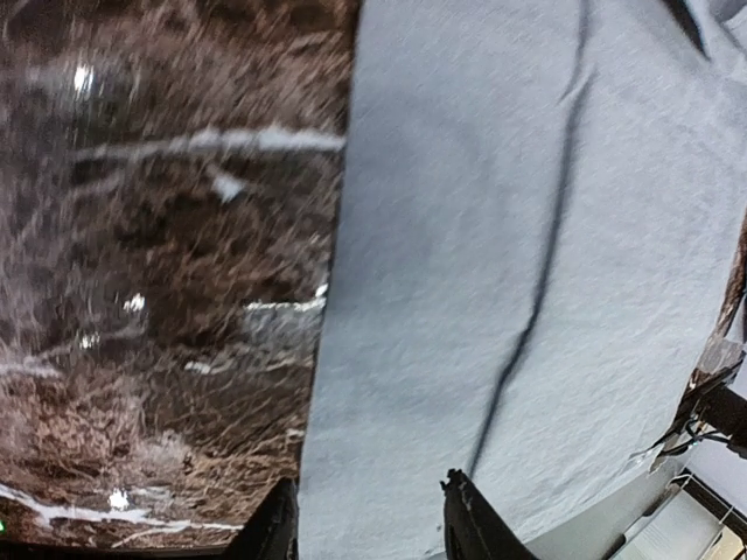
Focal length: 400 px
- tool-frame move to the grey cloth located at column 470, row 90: 0.034 m to the right, 0.097 m up, 0.077 m forward
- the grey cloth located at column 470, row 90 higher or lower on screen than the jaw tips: higher
